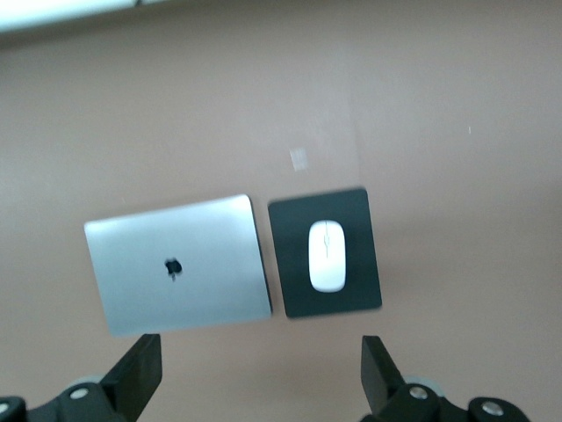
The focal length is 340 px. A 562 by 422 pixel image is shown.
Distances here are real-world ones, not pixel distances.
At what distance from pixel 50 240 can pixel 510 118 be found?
803mm

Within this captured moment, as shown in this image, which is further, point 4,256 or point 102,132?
point 4,256

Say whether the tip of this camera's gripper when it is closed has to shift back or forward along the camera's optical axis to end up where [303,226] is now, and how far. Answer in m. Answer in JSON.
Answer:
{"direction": "forward", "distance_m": 0.401}

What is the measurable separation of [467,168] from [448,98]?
112mm

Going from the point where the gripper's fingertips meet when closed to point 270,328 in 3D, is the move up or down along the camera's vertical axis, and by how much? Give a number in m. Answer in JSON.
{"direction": "down", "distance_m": 0.136}

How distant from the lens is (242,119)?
0.554m

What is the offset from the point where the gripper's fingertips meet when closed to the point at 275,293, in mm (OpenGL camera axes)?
(-4, -72, -421)

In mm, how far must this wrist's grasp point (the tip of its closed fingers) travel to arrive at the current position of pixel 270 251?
414

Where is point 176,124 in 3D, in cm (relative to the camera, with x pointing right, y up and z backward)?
(-18.0, 15.1, -56.7)

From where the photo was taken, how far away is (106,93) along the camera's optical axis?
574 millimetres

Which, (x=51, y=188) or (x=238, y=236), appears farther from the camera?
(x=51, y=188)

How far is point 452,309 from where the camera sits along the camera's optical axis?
554 millimetres

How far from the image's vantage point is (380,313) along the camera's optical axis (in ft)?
1.866

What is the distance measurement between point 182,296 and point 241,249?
139mm

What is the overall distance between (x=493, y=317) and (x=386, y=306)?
6.75 inches

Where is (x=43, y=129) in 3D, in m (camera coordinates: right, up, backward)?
(-0.424, 0.150, -0.595)

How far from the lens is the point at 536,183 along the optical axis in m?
0.516

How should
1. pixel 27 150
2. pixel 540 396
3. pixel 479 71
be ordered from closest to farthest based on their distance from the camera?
1. pixel 479 71
2. pixel 540 396
3. pixel 27 150

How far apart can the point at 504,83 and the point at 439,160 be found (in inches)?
5.67

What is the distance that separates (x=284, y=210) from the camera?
0.565 meters

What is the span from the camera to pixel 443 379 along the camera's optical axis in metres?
0.570

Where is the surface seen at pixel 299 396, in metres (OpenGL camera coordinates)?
(0.029, -0.325, -0.604)

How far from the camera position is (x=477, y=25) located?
1.634ft

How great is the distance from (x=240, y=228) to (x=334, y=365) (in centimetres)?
28.9

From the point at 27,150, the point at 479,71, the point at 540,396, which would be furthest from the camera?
the point at 27,150

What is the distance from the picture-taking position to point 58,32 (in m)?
0.570
